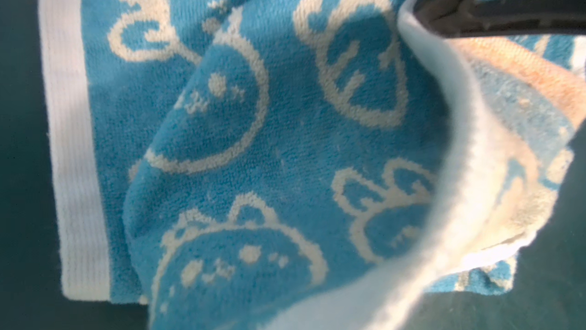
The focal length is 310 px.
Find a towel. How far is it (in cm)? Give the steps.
Pixel: (308, 162)
Opposite edges: (49, 127), (527, 244)
Apparent span = √((527 - 49)² + (244 - 127)²) = 492 px
True span ≈ 19.5 cm
Depth = focal length × true span / apparent span = 310 × 19.5 / 492 = 12.3 cm
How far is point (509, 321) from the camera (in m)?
0.158
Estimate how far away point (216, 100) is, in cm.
11.8
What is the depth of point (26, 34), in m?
0.118
